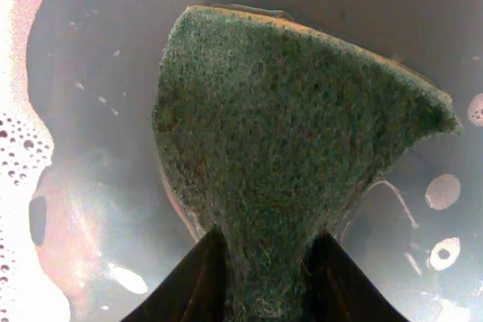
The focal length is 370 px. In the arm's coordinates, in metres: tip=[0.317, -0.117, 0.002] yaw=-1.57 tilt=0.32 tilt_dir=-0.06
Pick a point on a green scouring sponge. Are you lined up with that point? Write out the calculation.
Green scouring sponge: pixel (288, 123)
Going straight down, the gripper lands at: (264, 253)
Error right in the image ≈ 0.004 m
Error up in the image ≈ 0.036 m
Image right, in the arm's axes = (cos(yaw), sin(yaw)) = (cos(-1.57), sin(-1.57)) = (0.001, -1.000)
Image up, in the arm's axes = (-sin(yaw), cos(yaw)) = (1.000, 0.001)
Move = error right × image right + error up × image up = 0.004 × (0.001, -1.000) + 0.036 × (1.000, 0.001) = (0.036, -0.004) m
Target = tip + move = (0.317, -0.117) + (0.036, -0.004) = (0.353, -0.121) m
Length of the move = √(0.036² + (-0.004)²) = 0.036 m
Lined up (within 0.02 m)? 0.036 ≥ 0.02, so no
